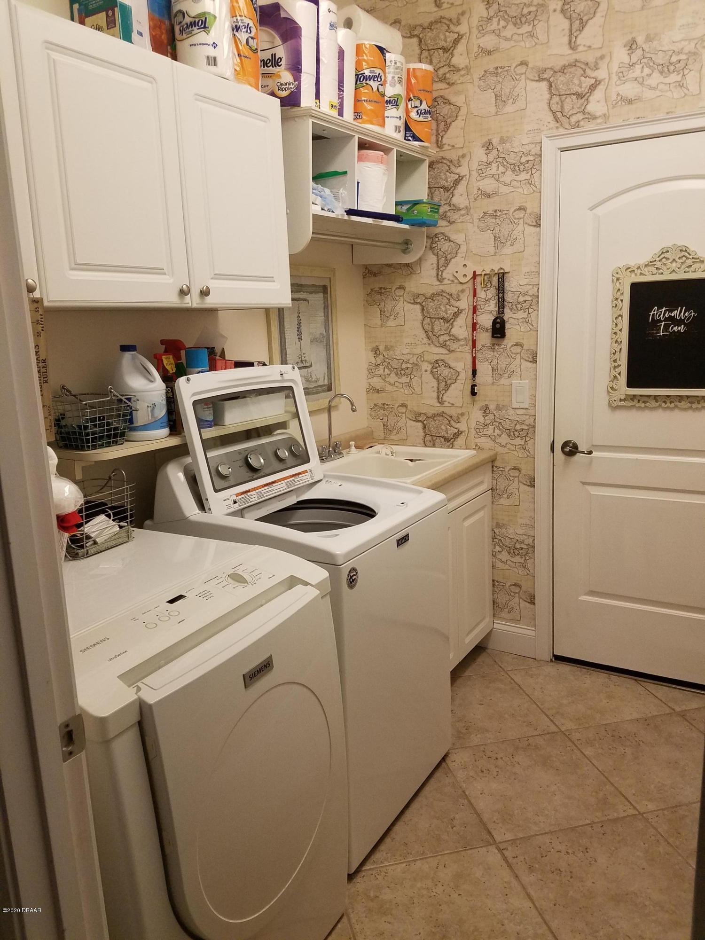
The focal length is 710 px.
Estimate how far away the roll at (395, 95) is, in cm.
266.7
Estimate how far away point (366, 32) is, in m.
2.506
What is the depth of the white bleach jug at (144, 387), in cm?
197.9
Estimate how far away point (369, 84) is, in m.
2.473
